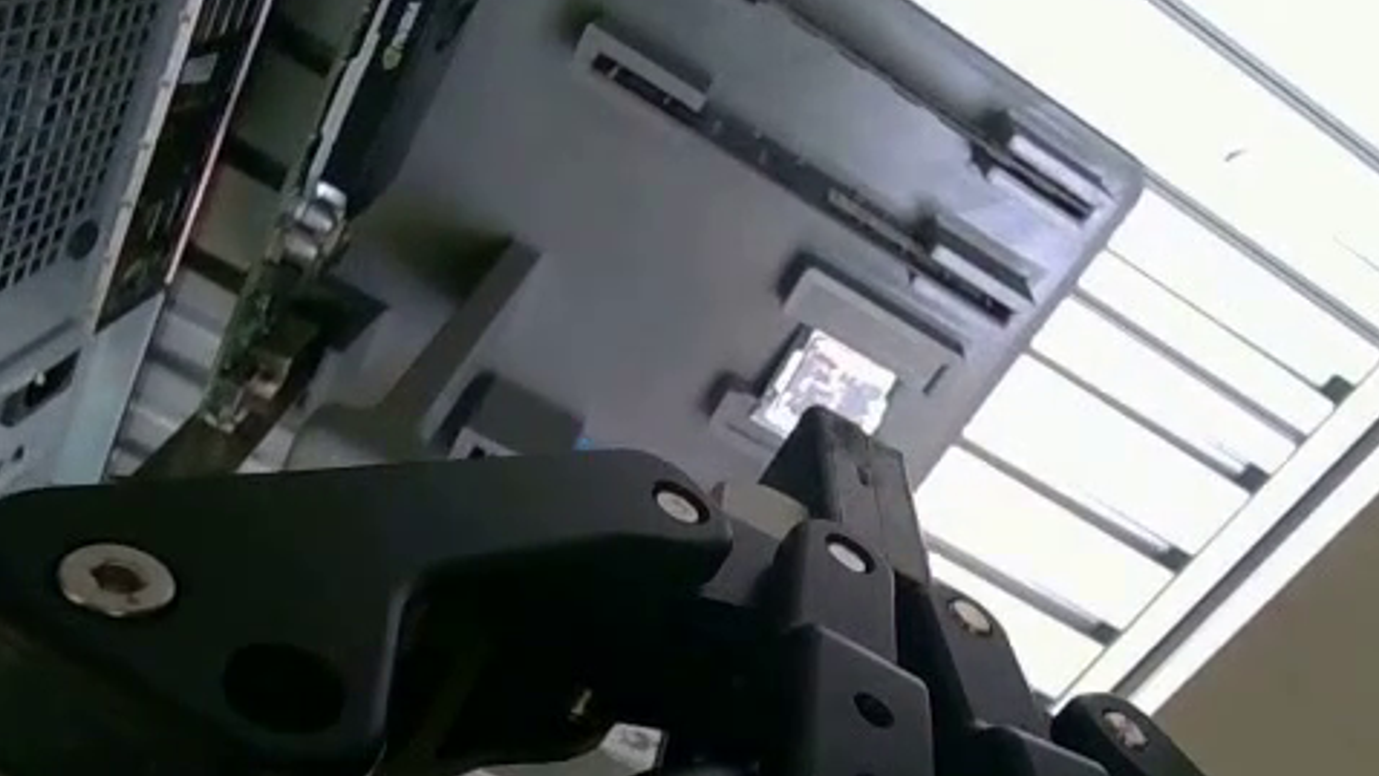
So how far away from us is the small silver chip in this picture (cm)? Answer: 35.6 cm
